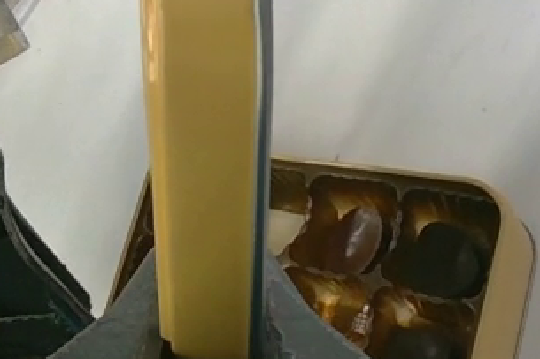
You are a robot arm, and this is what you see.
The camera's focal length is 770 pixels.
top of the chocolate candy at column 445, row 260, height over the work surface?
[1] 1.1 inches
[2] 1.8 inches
2
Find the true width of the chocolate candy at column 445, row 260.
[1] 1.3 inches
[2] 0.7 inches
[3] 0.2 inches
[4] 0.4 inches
1
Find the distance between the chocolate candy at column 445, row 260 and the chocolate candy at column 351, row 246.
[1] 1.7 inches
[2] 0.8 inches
1
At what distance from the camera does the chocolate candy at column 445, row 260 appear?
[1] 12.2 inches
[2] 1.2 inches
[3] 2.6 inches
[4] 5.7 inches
1
